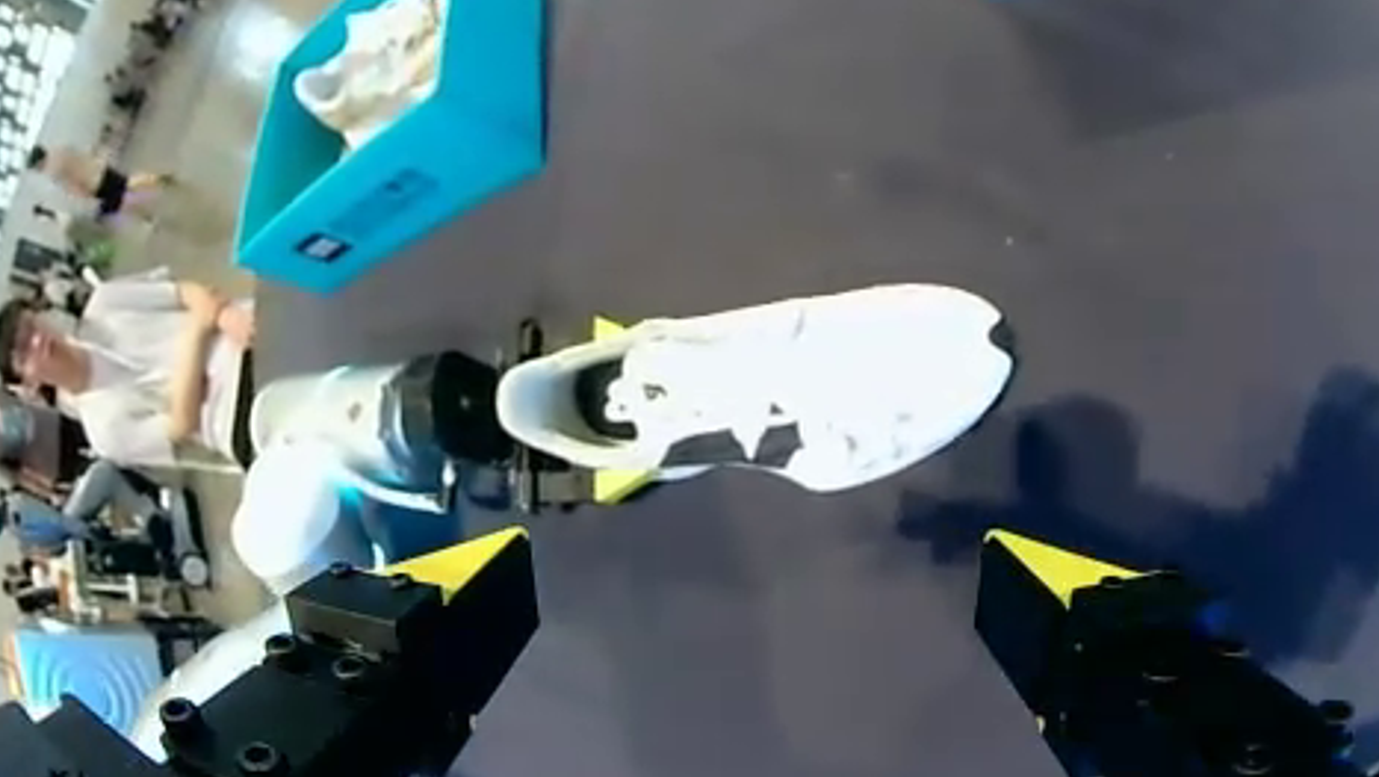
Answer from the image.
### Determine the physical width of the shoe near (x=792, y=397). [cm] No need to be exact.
9 centimetres.

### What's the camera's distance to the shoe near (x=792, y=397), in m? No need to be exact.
0.31 metres.

